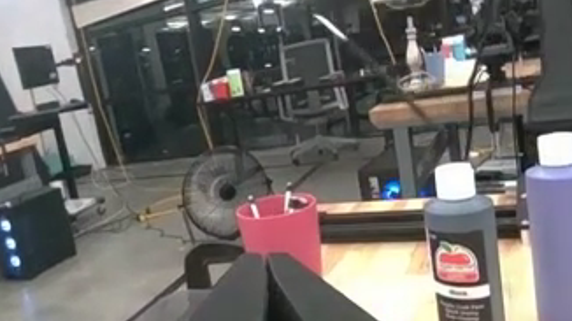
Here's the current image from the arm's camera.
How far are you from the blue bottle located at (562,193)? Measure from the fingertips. approx 42 cm
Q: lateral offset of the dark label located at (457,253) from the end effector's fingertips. 16 cm to the right, roughly.
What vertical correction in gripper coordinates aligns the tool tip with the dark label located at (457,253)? The up/down offset of the dark label located at (457,253) from the tool axis, in the end effector's frame, is 14 cm down.
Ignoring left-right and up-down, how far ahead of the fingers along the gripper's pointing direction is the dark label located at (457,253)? Around 27 cm forward.
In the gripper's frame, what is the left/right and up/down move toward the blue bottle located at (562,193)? Shift 25 cm to the right and 11 cm down.
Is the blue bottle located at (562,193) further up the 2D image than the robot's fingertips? Yes.
